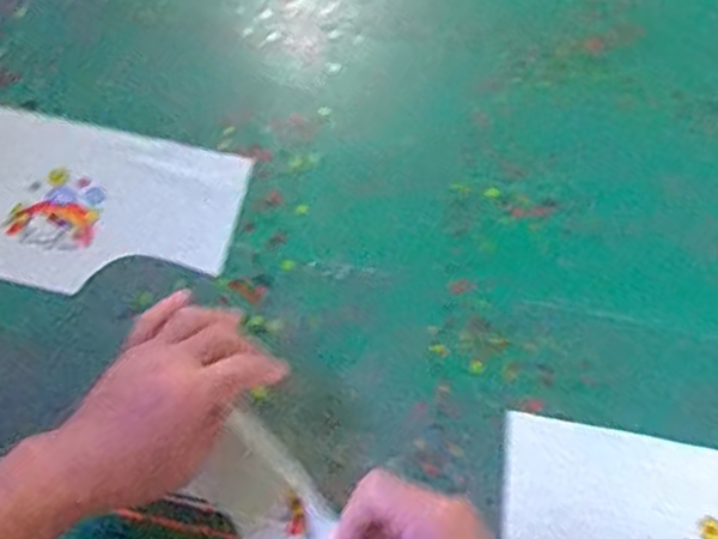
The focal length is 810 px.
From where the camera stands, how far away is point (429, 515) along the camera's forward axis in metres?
0.480

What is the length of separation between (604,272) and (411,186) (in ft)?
0.613

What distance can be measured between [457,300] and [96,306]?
0.310 metres

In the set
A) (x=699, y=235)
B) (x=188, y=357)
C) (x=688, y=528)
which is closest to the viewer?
(x=188, y=357)

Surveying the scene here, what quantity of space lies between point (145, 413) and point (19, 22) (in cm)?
48.7

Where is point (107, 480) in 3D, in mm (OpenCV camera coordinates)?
(-161, 132, 531)

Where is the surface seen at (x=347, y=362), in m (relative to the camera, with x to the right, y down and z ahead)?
(-0.011, 0.073, 0.688)

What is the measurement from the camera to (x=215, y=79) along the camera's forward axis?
79.1cm

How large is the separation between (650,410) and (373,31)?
44.2 cm

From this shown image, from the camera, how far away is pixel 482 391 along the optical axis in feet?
2.265

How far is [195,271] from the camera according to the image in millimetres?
702

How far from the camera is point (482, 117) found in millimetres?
786

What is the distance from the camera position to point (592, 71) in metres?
0.819

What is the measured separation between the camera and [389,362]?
2.268ft

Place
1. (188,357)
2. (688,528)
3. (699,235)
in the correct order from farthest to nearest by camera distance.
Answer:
(699,235), (688,528), (188,357)

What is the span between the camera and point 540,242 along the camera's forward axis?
2.445ft

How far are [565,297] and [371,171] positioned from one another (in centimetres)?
20.4

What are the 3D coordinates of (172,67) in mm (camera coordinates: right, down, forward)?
(-191, -207, 798)

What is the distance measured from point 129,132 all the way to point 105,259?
132mm

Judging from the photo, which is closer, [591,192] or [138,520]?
[138,520]

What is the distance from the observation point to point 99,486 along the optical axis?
0.529 meters

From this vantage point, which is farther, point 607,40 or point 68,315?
point 607,40

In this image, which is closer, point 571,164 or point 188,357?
point 188,357
